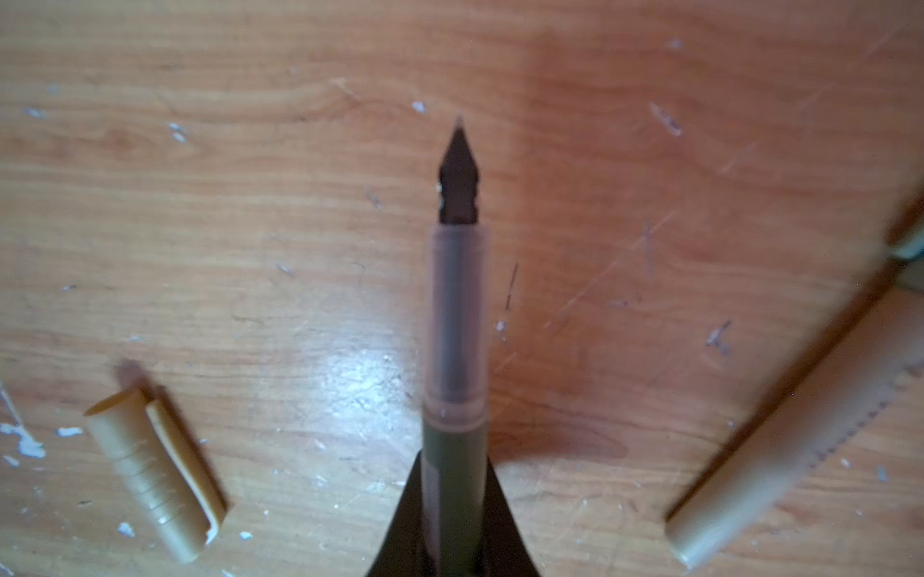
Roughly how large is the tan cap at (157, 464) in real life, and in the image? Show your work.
Real span ≈ 5.6 cm
Opposite edges: (112, 396), (209, 541)
Span in pixels = √((209 − 112)² + (541 − 396)²) = 174 px
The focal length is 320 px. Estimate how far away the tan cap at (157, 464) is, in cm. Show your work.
Distance = focal length × real span / span in pixels = 320 × 5.6 / 174 = 10.3 cm
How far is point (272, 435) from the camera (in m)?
0.102
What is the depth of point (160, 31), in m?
0.070
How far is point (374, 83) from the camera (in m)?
0.069
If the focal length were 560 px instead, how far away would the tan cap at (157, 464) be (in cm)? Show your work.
Distance = focal length × real span / span in pixels = 560 × 5.6 / 174 = 18.0 cm
